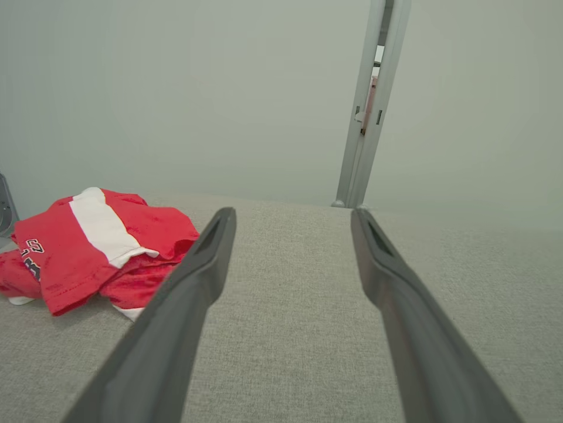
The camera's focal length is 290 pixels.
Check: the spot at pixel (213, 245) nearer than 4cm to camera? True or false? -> False
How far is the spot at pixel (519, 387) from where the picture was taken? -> The distance between the lens and the spot at pixel (519, 387) is 23.0cm.
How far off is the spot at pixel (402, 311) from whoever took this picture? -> The spot at pixel (402, 311) has a depth from the camera of 7.0cm.
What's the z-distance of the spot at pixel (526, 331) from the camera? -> The camera is separated from the spot at pixel (526, 331) by 27.8cm.
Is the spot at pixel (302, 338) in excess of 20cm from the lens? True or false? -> True
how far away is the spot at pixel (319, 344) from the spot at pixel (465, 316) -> Straight-line distance, the spot at pixel (465, 316) to the spot at pixel (319, 344): 15.8cm.
